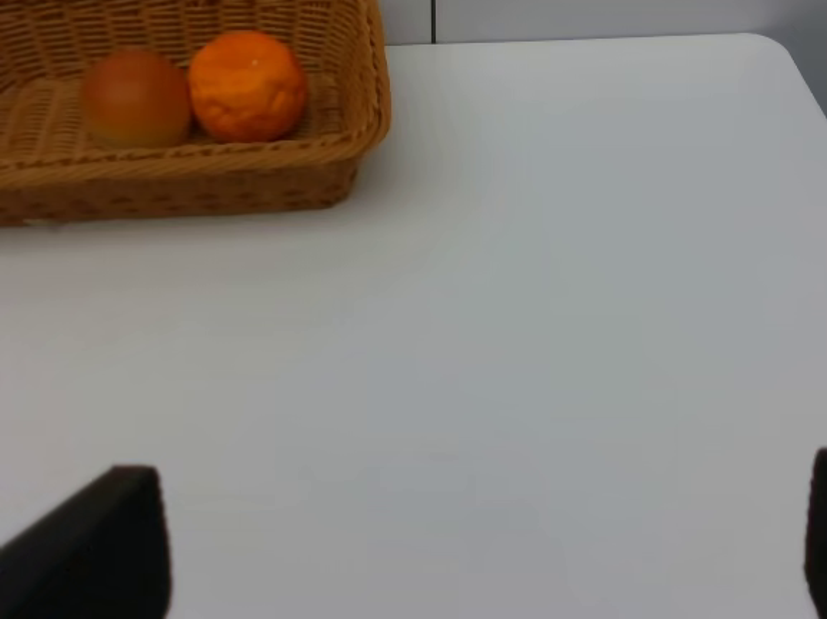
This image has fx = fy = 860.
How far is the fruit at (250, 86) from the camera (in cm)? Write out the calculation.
Actual span ≈ 6.8 cm
Endpoints: (191, 86), (306, 86)
Span in the image = 306 − 191 = 115 px
Depth = focal length × actual span ÷ span in the image = 860 × 6.8 ÷ 115 = 50.9 cm
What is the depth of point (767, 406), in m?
0.436
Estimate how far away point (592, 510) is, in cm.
39.8
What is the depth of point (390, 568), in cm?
38.0
